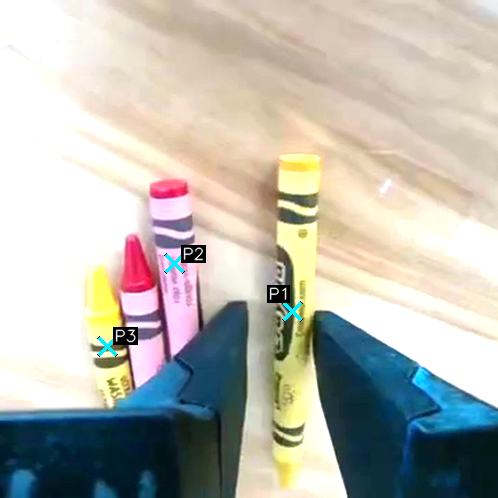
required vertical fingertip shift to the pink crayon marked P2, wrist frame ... Up 1.9 centimeters.
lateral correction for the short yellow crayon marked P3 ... Left.
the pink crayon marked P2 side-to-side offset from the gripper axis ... Left 2.6 centimeters.
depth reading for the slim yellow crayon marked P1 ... 10.3 centimeters.
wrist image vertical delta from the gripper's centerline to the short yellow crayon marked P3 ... Down 0.2 centimeters.
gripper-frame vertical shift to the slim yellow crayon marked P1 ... Up 0.6 centimeters.
